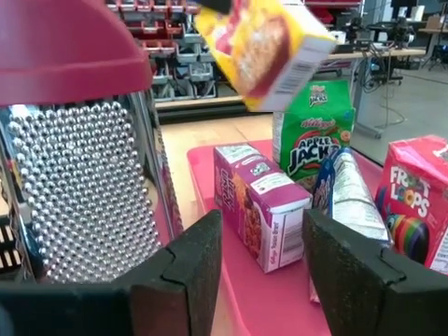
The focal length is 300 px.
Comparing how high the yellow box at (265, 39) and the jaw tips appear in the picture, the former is higher.
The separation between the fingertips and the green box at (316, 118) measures 21.4 centimetres.
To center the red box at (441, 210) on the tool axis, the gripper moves 11.4 centimetres right and 2.9 centimetres down.
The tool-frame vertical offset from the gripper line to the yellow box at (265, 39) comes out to 6.8 centimetres up.
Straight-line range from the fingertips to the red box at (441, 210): 13.3 centimetres.
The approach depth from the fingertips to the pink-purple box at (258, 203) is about 12.4 centimetres.
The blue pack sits 14.4 centimetres from the gripper's fingertips.
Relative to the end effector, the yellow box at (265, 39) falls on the right.
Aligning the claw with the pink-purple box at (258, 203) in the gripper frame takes 1.1 centimetres right and 5.6 centimetres down.
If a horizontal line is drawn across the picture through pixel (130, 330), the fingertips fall above it.
